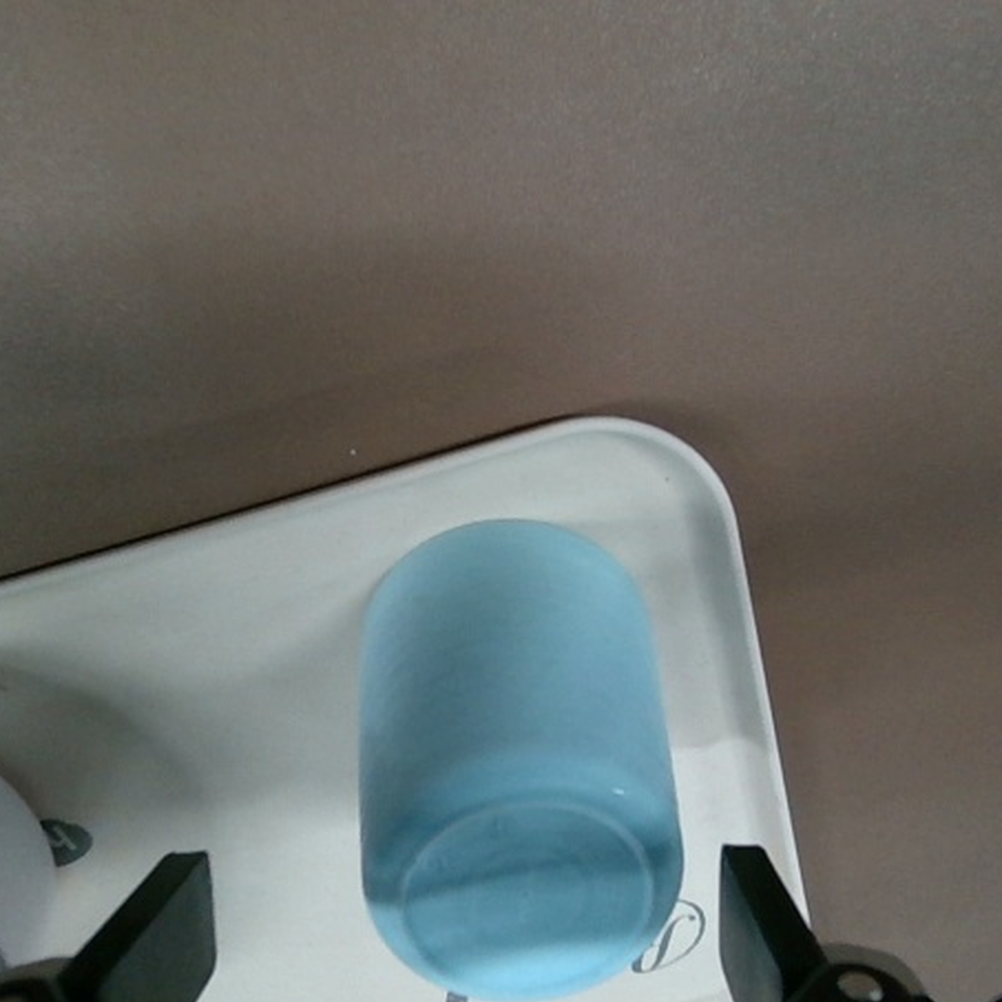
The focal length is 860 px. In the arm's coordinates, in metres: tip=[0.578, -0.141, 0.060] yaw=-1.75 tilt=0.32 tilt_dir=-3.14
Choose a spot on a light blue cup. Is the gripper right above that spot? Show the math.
Light blue cup: at (520, 823)
Where the gripper would land: (470, 864)
Gap right in the image: about 0.010 m
Gap up in the image: about 0.025 m
Image right, in the arm's axes = (cos(yaw), sin(yaw)) = (cos(-1.75), sin(-1.75)) = (-0.178, -0.984)
Image up, in the arm's axes = (-sin(yaw), cos(yaw)) = (0.984, -0.178)
Move = gap right * image right + gap up * image up = 0.010 * (-0.178, -0.984) + 0.025 * (0.984, -0.178) = (0.023, -0.014) m
New position = tip + move = (0.578, -0.141) + (0.023, -0.014) = (0.601, -0.155) m
Distance to move = sqrt(0.023^2 + (-0.014)^2) = 0.027 m
Lined up (within 0.02 m)? 0.027 >= 0.02, so no
